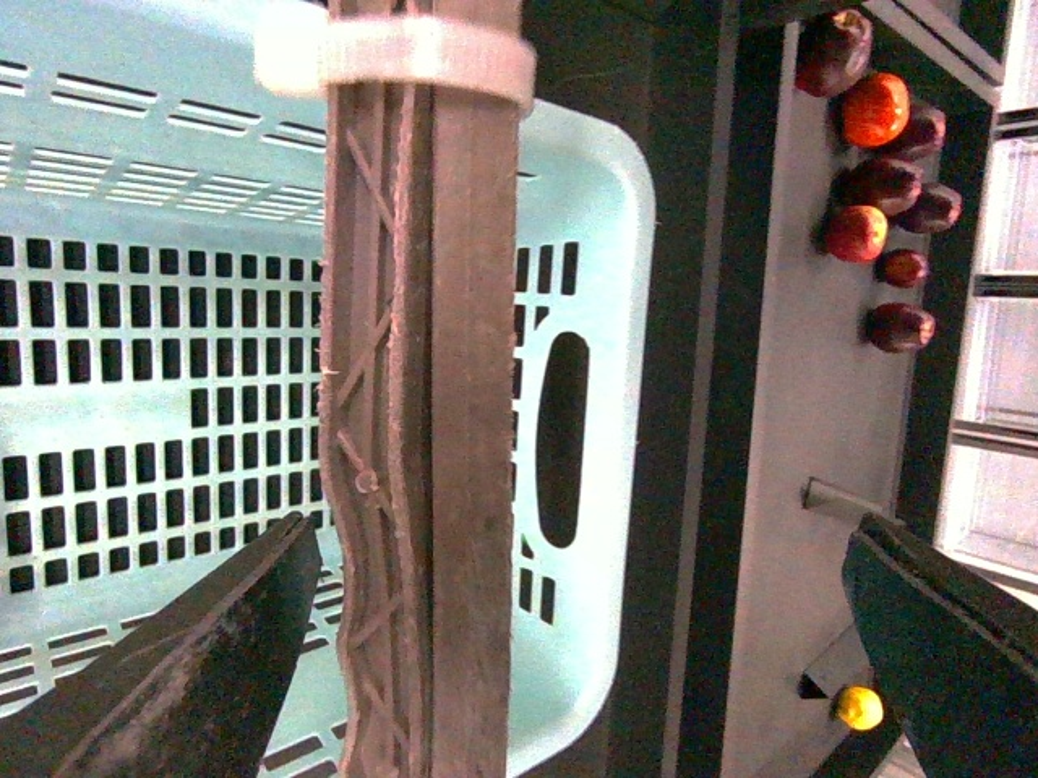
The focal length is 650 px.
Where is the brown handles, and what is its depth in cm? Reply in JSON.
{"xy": [424, 422], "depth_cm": 9.3}
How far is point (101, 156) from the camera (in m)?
0.233
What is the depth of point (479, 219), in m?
0.092
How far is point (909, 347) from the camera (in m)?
0.965
